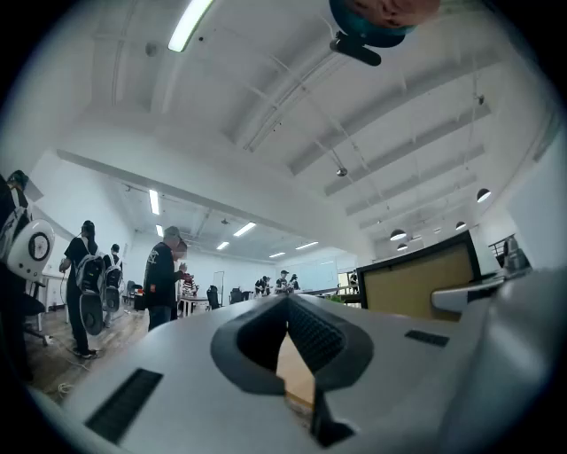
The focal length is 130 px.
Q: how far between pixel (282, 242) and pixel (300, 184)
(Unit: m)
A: about 3.767 m
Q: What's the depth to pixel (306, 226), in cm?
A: about 284.2 cm
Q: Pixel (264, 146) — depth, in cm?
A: about 242.4 cm
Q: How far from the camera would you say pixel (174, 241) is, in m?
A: about 1.292 m
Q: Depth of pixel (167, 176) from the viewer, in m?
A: about 1.271 m
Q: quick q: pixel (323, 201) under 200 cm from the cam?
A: no
